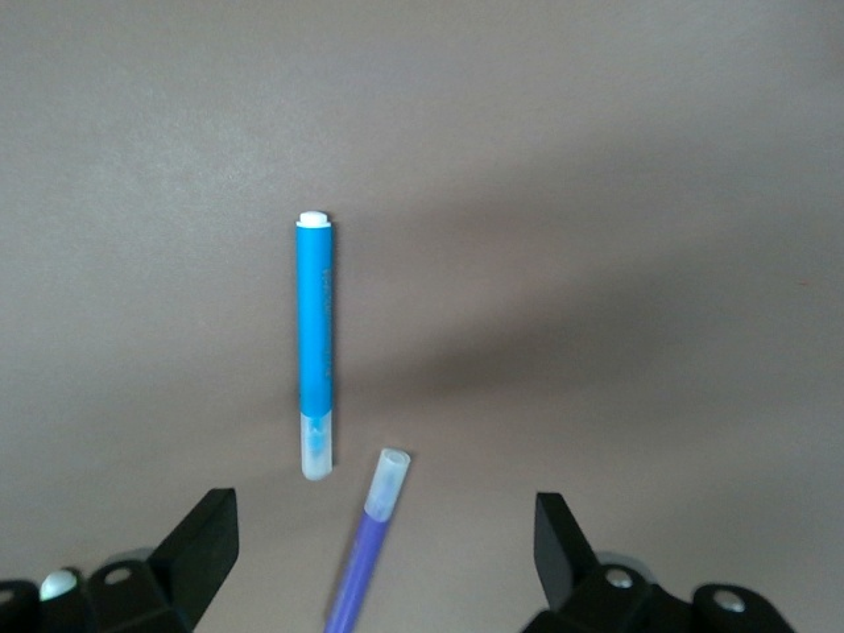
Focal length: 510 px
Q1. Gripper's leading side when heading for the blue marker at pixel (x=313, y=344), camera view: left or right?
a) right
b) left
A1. b) left

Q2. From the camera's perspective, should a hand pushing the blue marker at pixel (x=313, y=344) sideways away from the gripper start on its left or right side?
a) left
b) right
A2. b) right

